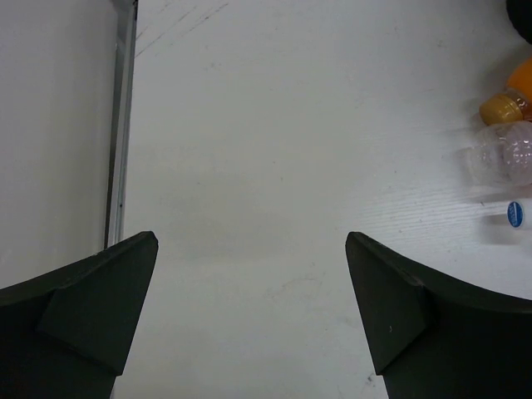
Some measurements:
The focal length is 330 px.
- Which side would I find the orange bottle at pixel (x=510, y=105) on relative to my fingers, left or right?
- Right.
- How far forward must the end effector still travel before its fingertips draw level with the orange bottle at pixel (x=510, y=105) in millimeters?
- 200mm.
